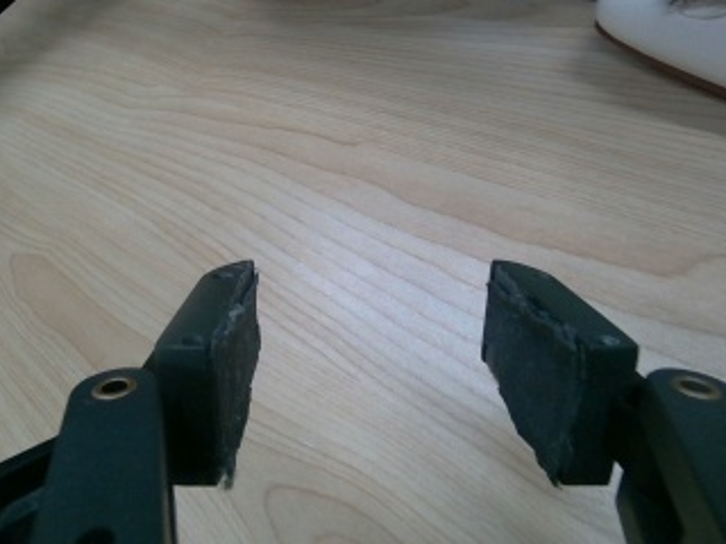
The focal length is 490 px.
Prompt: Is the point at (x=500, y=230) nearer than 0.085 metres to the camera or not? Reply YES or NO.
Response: NO.

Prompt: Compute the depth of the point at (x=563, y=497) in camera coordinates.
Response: Approximately 0.127 metres.

